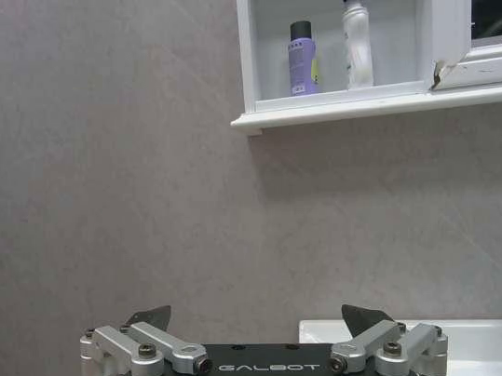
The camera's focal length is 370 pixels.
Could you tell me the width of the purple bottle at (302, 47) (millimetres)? 41 millimetres.
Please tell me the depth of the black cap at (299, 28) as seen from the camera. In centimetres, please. 58.2 centimetres.
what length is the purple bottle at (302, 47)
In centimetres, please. 11.6 centimetres.
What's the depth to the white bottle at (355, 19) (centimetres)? 54.8 centimetres.
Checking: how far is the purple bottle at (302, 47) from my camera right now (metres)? 0.580 metres.
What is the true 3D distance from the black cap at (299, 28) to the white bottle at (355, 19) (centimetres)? 8.6 centimetres.
